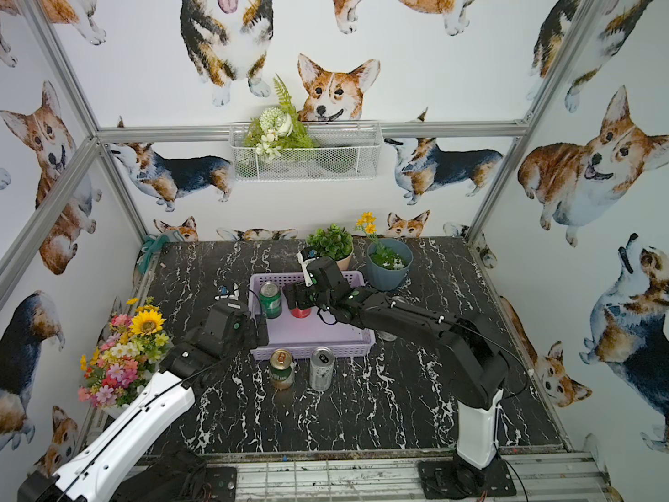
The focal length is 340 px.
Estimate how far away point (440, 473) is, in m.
0.76
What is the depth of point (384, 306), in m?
0.64
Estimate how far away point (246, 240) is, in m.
1.26
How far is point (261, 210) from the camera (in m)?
1.17
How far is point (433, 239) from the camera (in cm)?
124.7
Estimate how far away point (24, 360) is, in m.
0.70
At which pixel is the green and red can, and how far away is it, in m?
(281, 366), 0.824 m
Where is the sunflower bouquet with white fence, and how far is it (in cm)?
(134, 348), 77.9 cm
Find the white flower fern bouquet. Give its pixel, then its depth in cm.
(277, 129), 79.6 cm
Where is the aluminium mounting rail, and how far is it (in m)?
(264, 483), 0.764 m
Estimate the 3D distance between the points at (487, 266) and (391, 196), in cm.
43.4
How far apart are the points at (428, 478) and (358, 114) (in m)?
0.92
